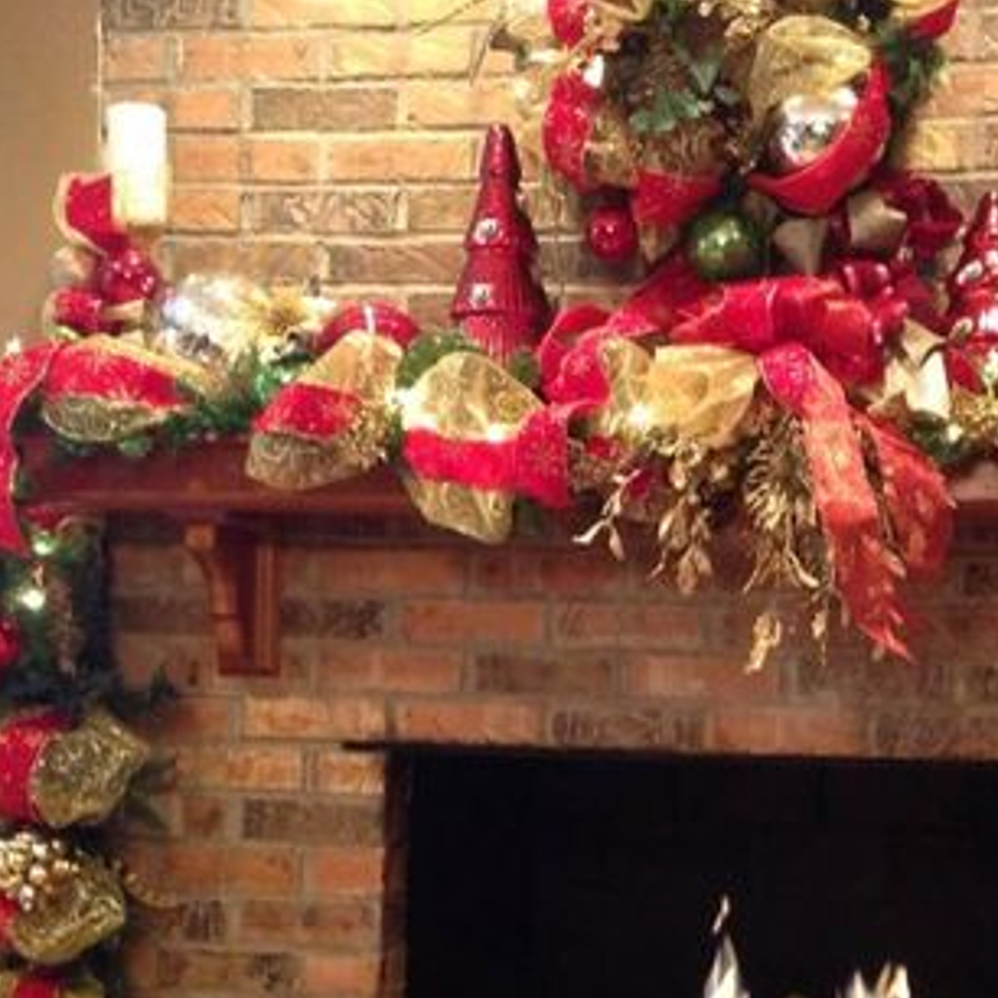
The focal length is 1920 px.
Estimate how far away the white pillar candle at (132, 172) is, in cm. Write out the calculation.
Edges: (136, 101), (136, 229)
Real span ≈ 15.6 cm
Span in the image = 229 - 101 = 128 px
Distance = focal length * real span / span in the image = 1920 * 15.6 / 128 = 234.0 cm
